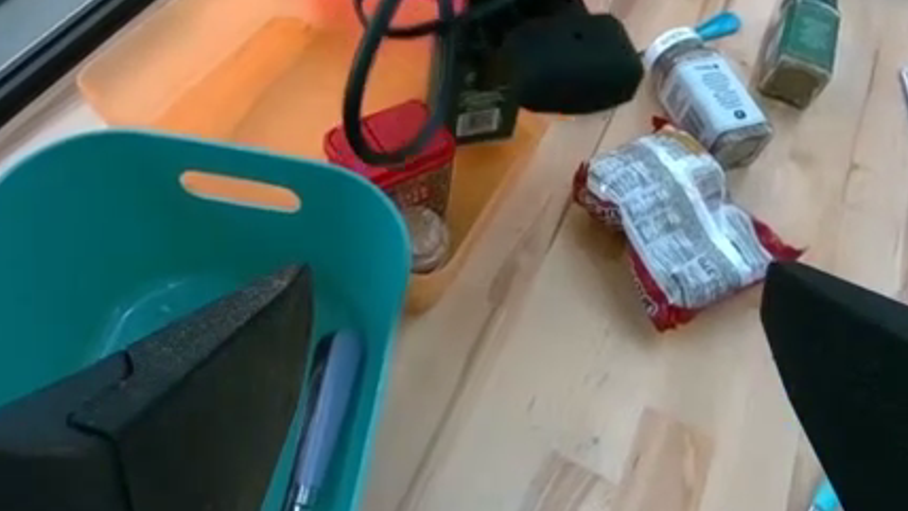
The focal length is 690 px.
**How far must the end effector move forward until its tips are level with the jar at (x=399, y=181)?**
Only counting the approach direction, the jar at (x=399, y=181) is forward of the fingertip plane by 0.250 m.

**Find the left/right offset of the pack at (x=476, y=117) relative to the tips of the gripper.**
The lateral move that lines the hand up with the pack at (x=476, y=117) is 0.013 m left.

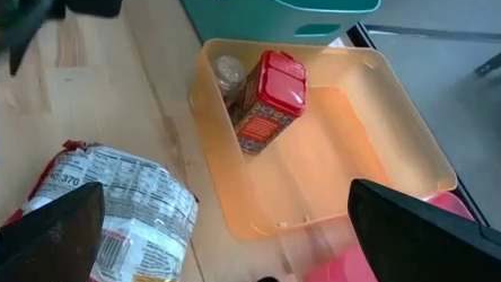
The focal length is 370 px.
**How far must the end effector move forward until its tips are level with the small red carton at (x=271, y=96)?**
Only counting the approach direction, the small red carton at (x=271, y=96) is forward of the fingertip plane by 0.213 m.

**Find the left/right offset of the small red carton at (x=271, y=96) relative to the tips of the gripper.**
The lateral move that lines the hand up with the small red carton at (x=271, y=96) is 0.048 m right.

